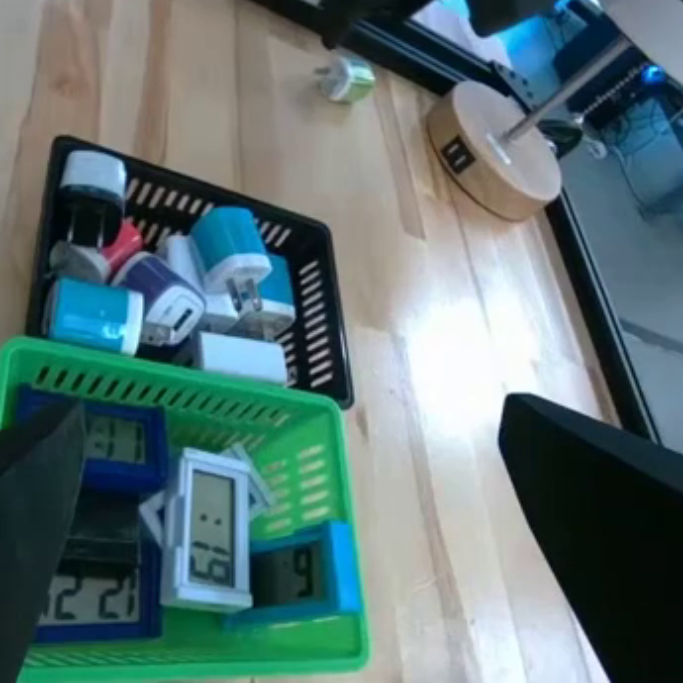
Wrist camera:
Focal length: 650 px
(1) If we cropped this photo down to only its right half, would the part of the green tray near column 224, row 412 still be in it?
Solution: no
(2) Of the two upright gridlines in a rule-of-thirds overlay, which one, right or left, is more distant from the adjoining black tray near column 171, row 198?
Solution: right
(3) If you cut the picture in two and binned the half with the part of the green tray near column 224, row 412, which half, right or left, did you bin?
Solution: left
